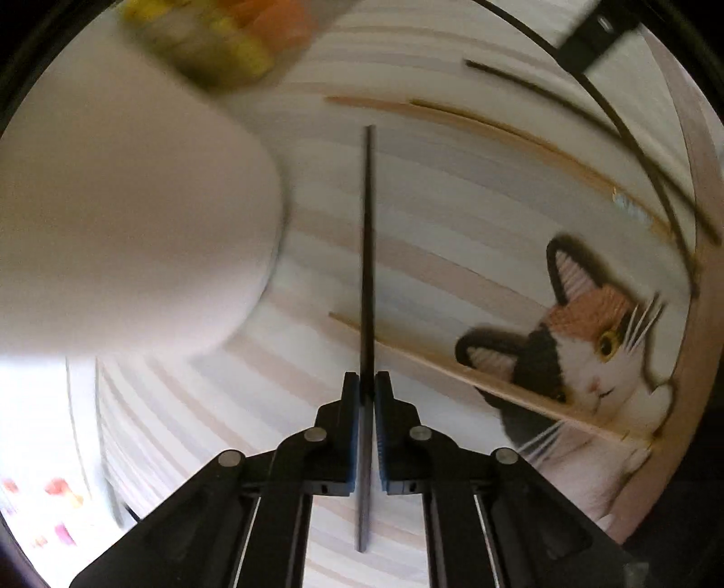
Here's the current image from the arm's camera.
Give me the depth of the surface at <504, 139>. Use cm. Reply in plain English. In camera coordinates, the surface at <504, 139> has a depth of 8.8 centimeters.
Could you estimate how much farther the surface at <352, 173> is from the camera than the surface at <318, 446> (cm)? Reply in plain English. Behind the surface at <318, 446>, at a greater camera distance, sits the surface at <352, 173>, by 3.2 centimeters.
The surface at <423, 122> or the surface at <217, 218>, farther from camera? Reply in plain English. Measured from the camera, the farther of the surface at <423, 122> and the surface at <217, 218> is the surface at <217, 218>.
